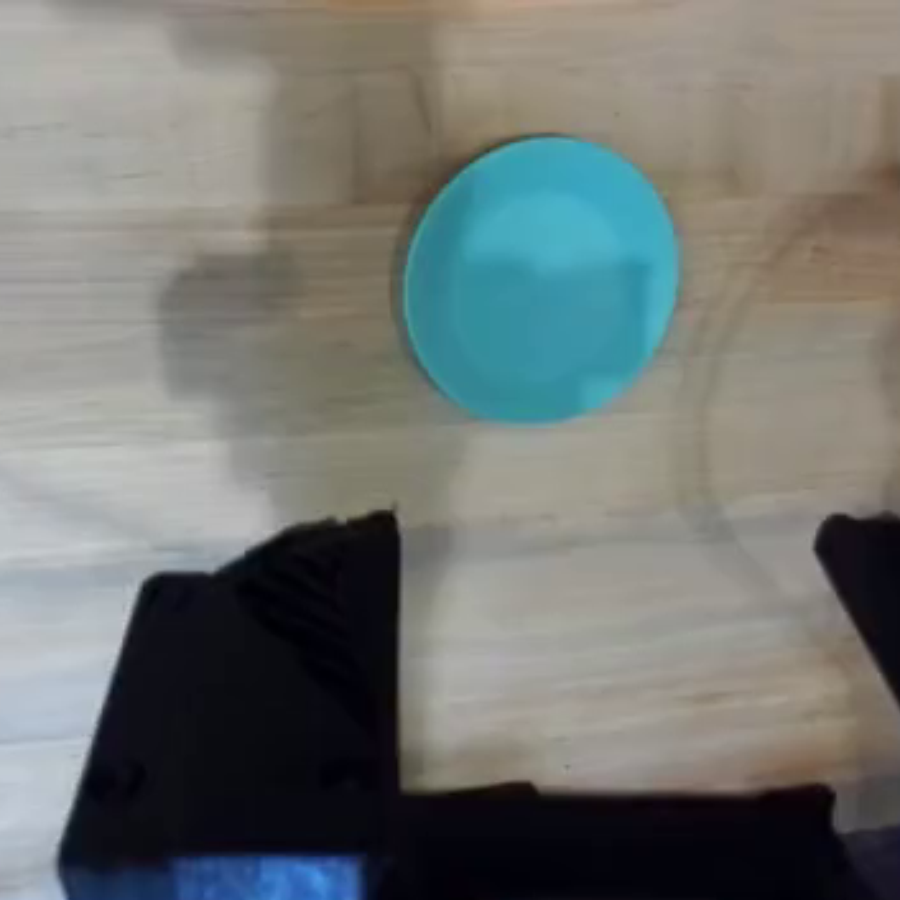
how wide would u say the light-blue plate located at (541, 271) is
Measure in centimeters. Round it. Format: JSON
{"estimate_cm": 11}
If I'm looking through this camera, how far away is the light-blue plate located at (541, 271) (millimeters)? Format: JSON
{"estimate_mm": 374}
